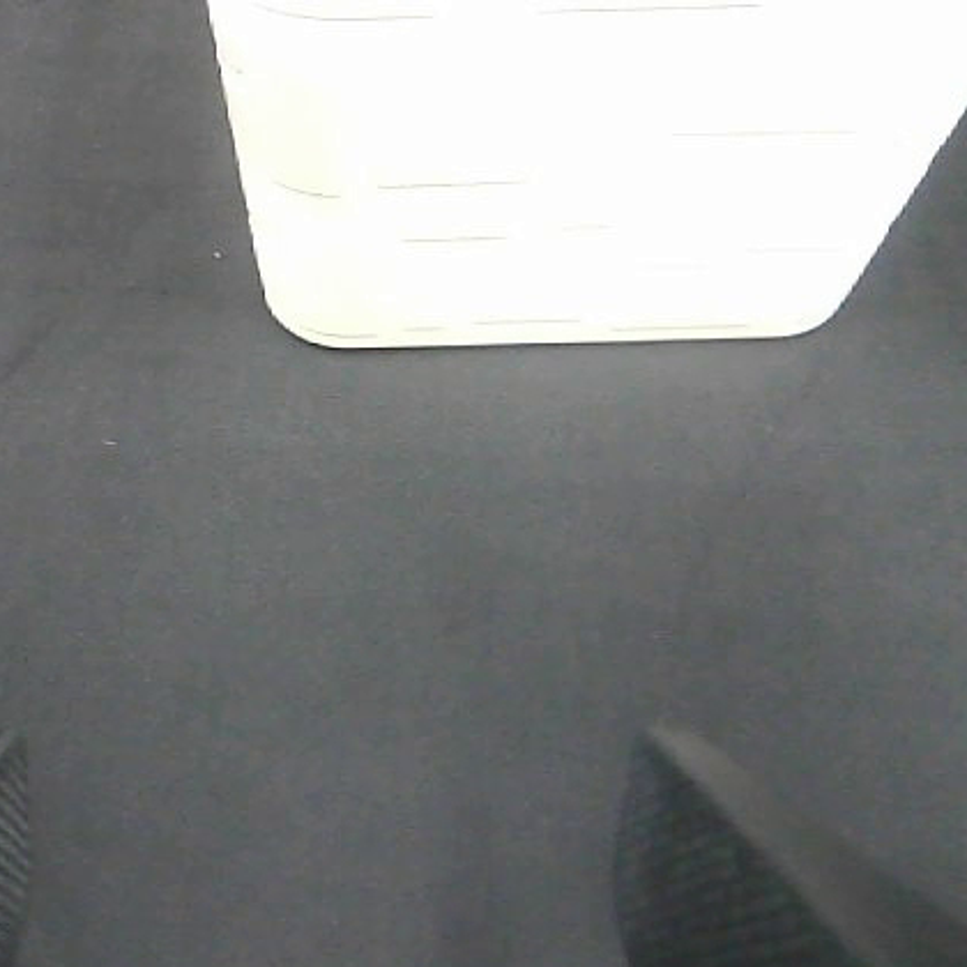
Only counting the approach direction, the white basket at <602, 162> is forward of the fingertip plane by 25.6 centimetres.
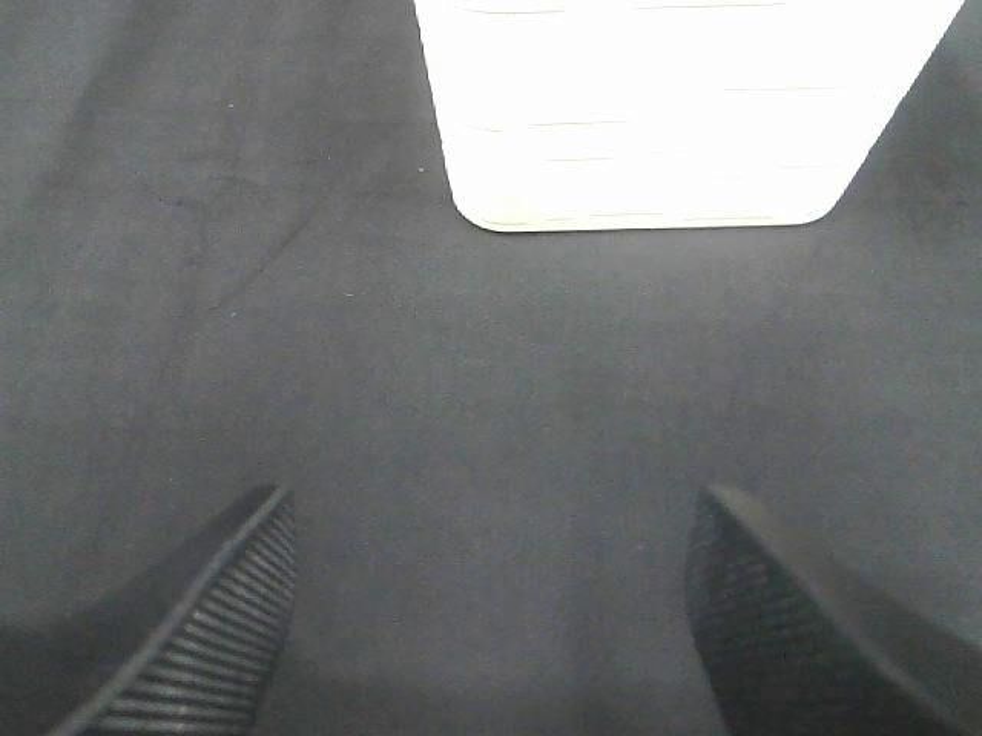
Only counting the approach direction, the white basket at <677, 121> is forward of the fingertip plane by 26.0 centimetres.
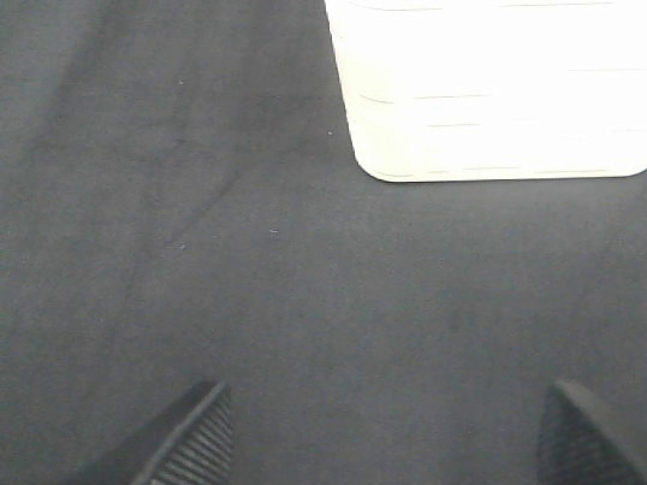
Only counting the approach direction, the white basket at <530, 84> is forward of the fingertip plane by 25.5 centimetres.
